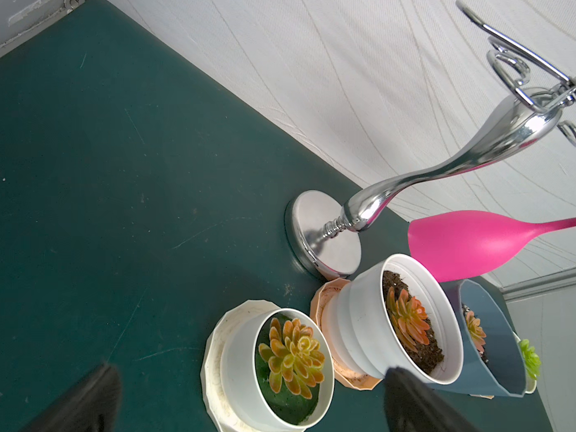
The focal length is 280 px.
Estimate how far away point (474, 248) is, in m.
0.314
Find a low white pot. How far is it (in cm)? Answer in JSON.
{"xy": [238, 362], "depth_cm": 23.8}
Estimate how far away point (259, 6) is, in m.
0.429
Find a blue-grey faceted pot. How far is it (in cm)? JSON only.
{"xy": [480, 383], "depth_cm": 32.9}
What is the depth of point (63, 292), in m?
0.242
